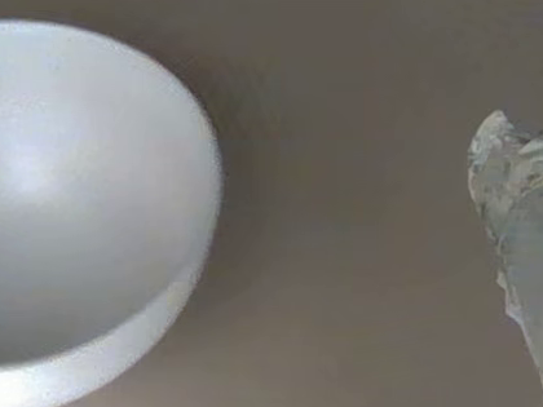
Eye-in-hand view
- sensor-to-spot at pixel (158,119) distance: 24 cm
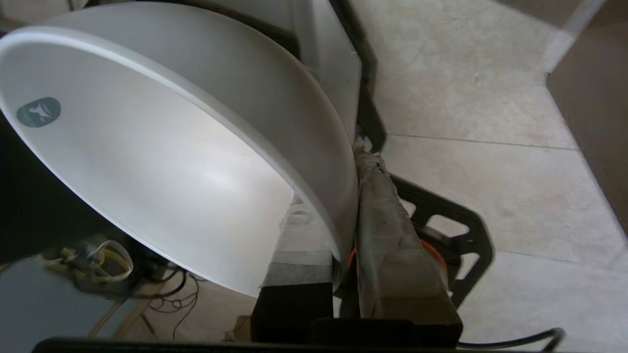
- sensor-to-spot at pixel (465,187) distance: 77 cm
